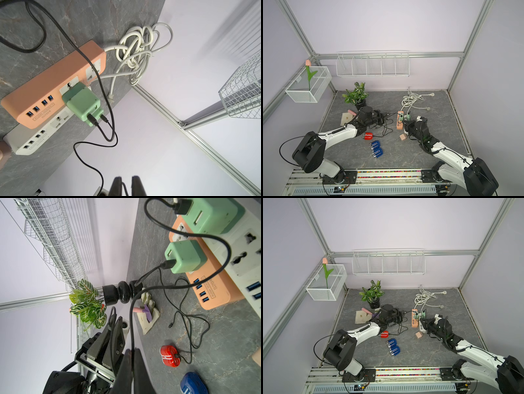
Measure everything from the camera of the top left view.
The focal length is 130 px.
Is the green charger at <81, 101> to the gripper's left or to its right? left
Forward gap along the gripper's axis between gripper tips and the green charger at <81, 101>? 11.7cm
